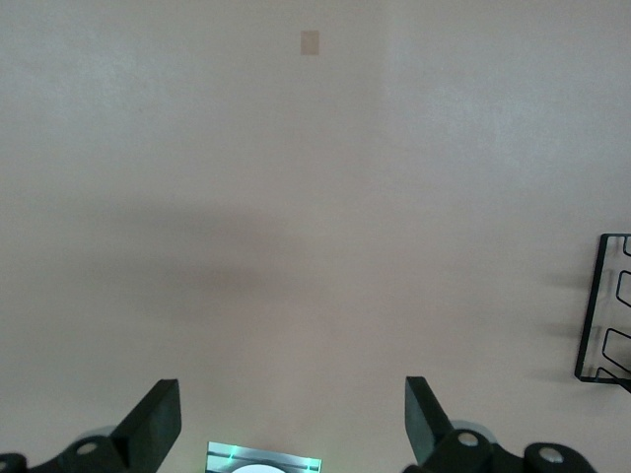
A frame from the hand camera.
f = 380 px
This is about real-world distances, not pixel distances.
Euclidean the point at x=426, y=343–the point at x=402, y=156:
282mm
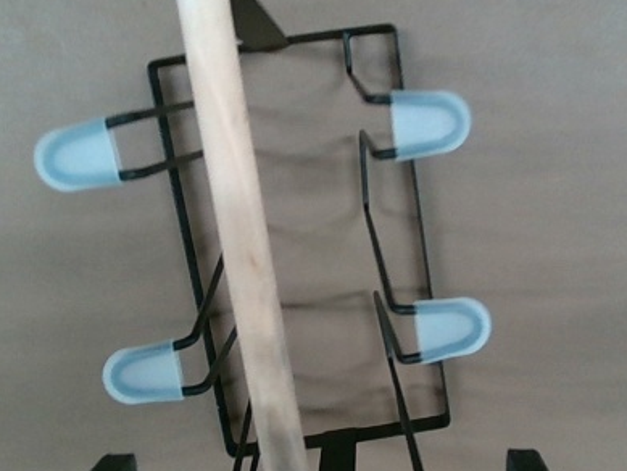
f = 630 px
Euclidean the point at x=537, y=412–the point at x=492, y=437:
31mm
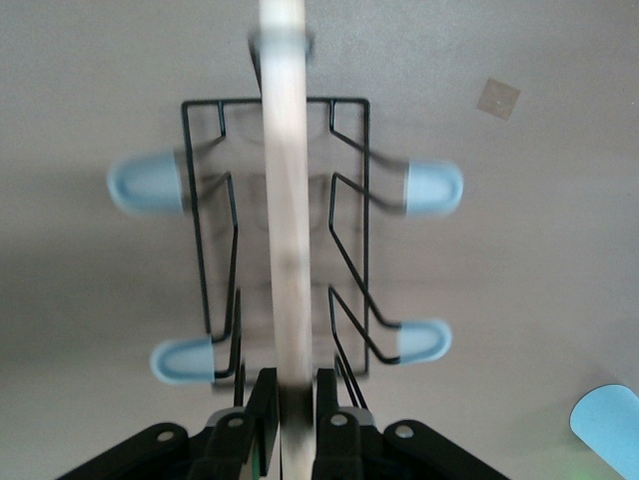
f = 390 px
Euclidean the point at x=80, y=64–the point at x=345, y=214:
212mm
